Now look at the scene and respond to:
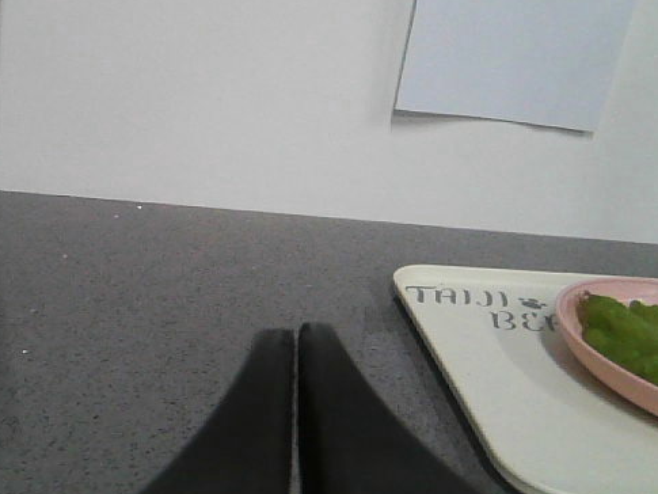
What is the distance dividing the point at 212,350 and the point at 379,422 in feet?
1.08

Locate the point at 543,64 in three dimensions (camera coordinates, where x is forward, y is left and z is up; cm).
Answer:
(66.3, -21.0, 18.0)

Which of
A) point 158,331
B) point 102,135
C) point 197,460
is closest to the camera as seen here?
point 197,460

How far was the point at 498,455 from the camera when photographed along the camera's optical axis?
1.093 ft

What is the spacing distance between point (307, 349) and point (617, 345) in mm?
384

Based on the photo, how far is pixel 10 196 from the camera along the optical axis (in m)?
0.63

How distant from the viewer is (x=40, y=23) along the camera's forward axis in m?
0.61

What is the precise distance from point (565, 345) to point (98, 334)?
30.7 cm

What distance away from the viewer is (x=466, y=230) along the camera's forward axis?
2.336 ft

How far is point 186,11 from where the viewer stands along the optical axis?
616 millimetres

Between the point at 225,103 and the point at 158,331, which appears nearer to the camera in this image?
the point at 158,331

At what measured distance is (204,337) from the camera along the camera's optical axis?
0.42 m

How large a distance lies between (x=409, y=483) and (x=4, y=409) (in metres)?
0.31

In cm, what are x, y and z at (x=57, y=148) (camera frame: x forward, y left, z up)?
(65.1, 27.1, 9.8)

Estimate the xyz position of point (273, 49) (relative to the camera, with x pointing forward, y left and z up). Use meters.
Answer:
(0.637, 0.054, 0.192)

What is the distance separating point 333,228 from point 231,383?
0.31 meters

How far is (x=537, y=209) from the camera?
2.373 feet

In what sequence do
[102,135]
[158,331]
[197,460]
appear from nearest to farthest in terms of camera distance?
[197,460] < [158,331] < [102,135]

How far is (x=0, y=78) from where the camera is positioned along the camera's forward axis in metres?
0.62

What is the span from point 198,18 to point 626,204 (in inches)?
18.97

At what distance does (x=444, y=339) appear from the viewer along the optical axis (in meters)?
0.46

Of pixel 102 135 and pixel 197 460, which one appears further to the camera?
pixel 102 135

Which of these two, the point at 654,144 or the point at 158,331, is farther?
the point at 654,144
